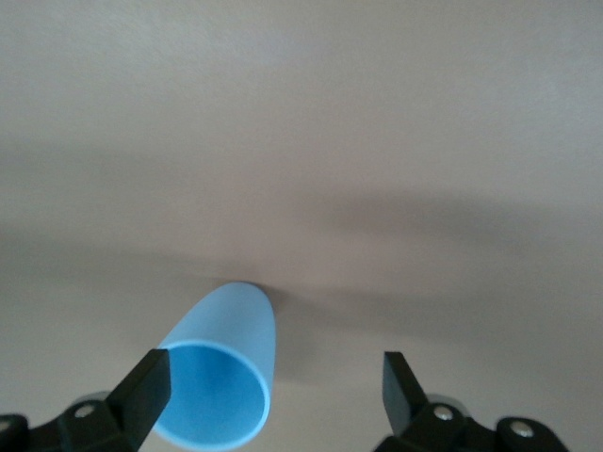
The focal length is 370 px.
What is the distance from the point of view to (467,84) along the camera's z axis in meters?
0.252

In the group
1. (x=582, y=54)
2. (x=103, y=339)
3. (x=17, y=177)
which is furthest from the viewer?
(x=103, y=339)

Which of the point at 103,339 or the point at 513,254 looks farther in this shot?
the point at 103,339

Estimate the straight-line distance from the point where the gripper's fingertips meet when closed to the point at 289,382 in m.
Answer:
0.185

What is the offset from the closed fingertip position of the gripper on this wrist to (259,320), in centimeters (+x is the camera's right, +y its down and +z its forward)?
(-2.0, 0.6, 9.2)

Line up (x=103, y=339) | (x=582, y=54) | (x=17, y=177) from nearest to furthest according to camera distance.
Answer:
(x=582, y=54) → (x=17, y=177) → (x=103, y=339)

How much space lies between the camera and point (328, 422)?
342 mm

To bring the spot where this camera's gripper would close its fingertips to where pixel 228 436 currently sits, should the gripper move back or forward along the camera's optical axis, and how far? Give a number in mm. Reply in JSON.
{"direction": "forward", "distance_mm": 60}

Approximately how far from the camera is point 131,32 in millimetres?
251

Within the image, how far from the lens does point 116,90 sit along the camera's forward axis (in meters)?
0.263

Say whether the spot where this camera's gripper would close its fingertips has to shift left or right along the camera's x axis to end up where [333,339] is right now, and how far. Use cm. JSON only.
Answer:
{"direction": "right", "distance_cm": 3.6}

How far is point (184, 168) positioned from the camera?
0.277 m

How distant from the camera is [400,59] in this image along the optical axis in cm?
24.9

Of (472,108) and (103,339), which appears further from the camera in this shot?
(103,339)

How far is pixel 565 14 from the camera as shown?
238 millimetres

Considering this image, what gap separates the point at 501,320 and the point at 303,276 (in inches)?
6.70

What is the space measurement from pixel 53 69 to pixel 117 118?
54mm

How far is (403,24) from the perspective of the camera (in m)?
0.243

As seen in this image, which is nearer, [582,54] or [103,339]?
[582,54]

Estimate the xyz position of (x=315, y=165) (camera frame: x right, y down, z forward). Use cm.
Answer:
(0.8, -4.6, 27.3)

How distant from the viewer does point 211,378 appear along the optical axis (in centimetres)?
26.6

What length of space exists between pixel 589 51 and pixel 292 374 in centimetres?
33.3

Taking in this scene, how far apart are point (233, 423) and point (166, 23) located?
271mm

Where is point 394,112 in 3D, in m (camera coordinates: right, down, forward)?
(0.065, -0.082, 0.260)

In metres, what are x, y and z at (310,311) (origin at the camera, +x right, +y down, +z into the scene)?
(0.006, 0.071, 0.308)

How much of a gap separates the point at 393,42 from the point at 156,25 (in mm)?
163

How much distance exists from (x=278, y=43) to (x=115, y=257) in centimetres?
21.2
